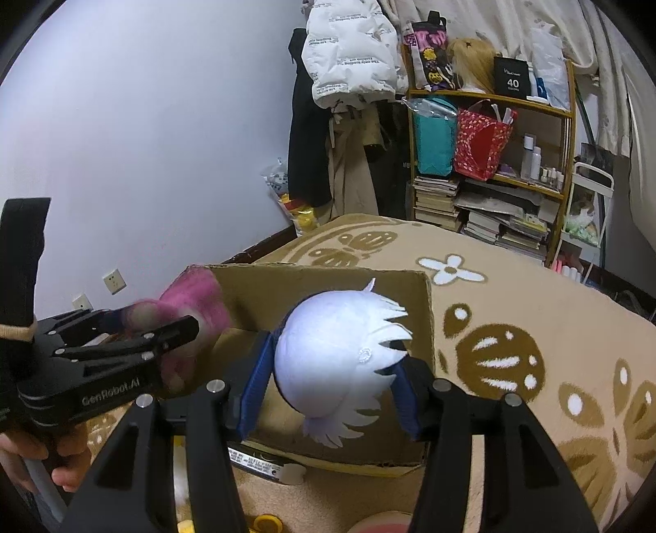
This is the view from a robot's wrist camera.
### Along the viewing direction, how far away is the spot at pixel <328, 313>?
approximately 10.3 cm

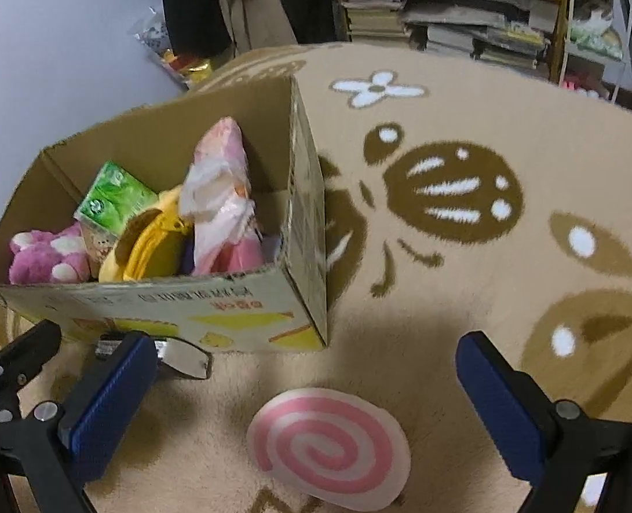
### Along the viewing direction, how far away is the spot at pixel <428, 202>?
approximately 27.4 cm

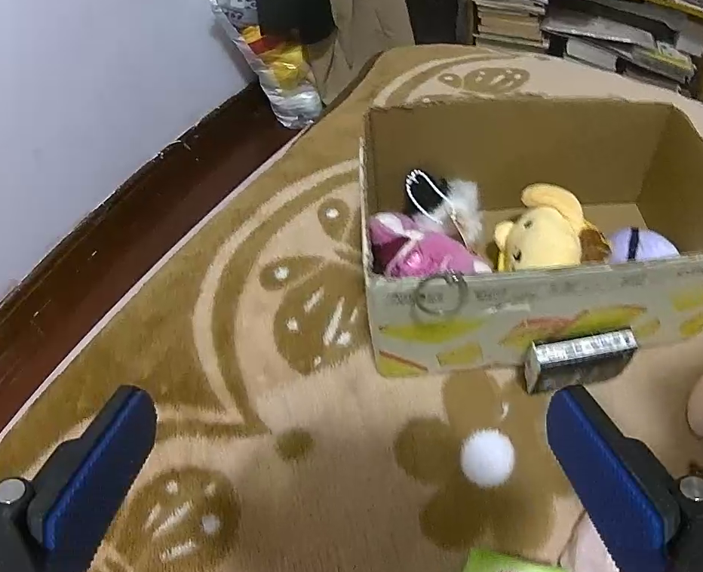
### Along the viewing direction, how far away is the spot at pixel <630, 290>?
approximately 22.1 cm

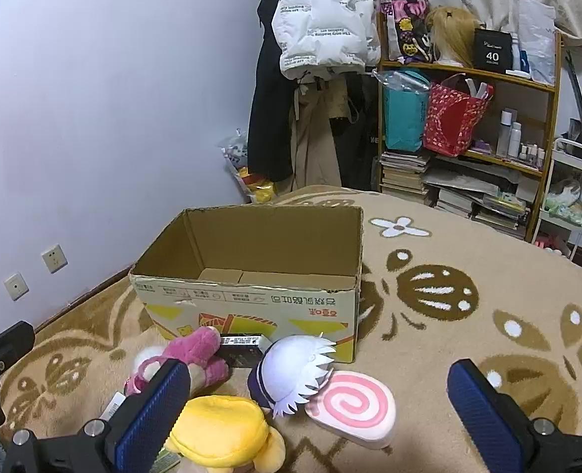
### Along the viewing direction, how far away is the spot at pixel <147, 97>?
approximately 104.4 cm

